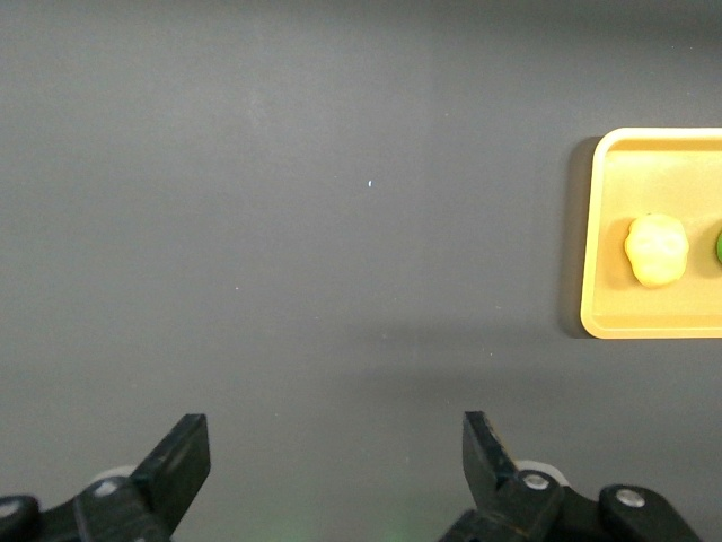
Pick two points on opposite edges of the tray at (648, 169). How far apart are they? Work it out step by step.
Actual size: about 26.7 cm
Edge pixels: (651, 129), (651, 337)
Size in pixels = 337 - 129 = 208 px
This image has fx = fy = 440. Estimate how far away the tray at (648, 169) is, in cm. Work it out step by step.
Distance = focal length * actual size / size in pixels = 440 * 26.7 / 208 = 56.5 cm
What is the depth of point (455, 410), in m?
0.607
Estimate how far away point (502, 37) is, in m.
0.530
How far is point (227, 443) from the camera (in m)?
0.608
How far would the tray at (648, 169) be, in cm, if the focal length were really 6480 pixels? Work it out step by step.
Distance = focal length * actual size / size in pixels = 6480 * 26.7 / 208 = 831.8 cm
